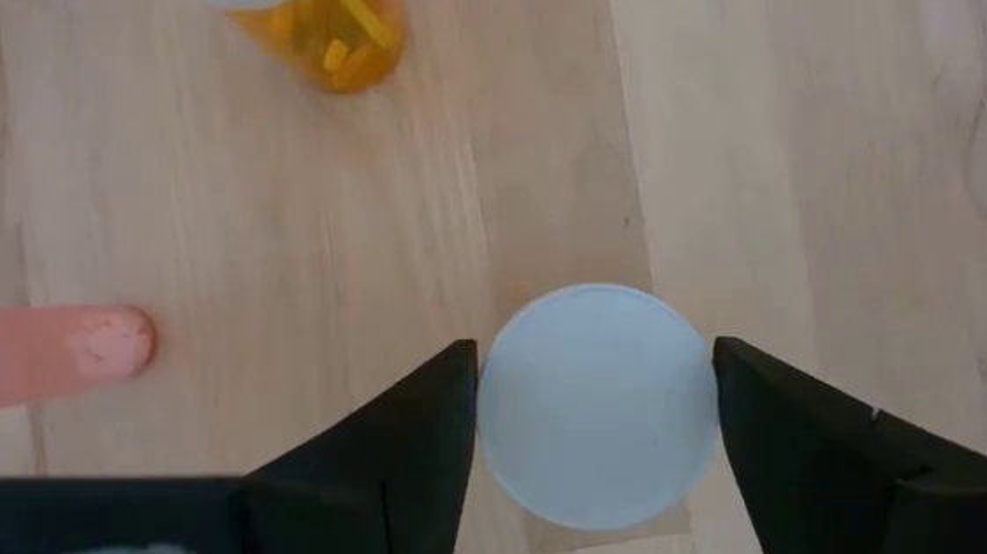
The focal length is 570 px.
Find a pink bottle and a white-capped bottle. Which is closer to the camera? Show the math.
Pink bottle: at (57, 350), depth: about 13.6 cm
White-capped bottle: at (593, 405), depth: about 10.3 cm
Depths: 10.3 < 13.6
Closer: white-capped bottle
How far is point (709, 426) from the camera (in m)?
0.103
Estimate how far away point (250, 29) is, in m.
0.134
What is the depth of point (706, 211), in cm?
17.2
